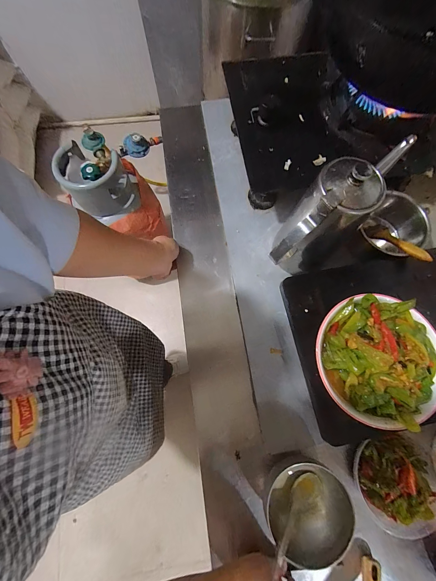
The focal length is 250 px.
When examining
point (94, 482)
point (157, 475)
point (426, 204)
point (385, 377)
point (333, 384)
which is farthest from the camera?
point (157, 475)

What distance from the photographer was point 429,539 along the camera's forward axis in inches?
16.75

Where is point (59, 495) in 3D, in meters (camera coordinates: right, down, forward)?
(-0.131, 0.169, 0.206)

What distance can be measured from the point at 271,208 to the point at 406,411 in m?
0.430

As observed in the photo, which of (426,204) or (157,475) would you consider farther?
(157,475)

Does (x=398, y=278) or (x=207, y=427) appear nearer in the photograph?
(x=398, y=278)

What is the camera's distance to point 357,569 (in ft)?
1.293

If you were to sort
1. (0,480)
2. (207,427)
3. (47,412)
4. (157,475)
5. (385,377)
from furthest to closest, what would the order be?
1. (157,475)
2. (207,427)
3. (385,377)
4. (47,412)
5. (0,480)

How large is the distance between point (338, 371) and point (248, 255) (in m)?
0.268

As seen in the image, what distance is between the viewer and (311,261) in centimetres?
46.3

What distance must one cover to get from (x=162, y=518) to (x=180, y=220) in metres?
1.175

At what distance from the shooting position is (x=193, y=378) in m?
0.869

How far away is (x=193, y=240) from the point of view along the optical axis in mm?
538

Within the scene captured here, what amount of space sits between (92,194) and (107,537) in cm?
127.9

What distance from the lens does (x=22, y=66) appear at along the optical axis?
49.03 inches

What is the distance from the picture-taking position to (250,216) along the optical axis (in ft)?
1.797

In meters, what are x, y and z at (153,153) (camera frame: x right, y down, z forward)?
(-0.330, -0.700, 1.275)

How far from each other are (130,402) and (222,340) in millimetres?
348

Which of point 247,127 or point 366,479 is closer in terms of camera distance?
point 366,479

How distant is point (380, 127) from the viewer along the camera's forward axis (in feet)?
1.541

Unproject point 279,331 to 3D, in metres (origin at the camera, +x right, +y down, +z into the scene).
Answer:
(0.119, 0.079, 0.483)

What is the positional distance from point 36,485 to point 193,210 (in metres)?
0.505

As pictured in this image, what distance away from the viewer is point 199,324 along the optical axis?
0.848 meters
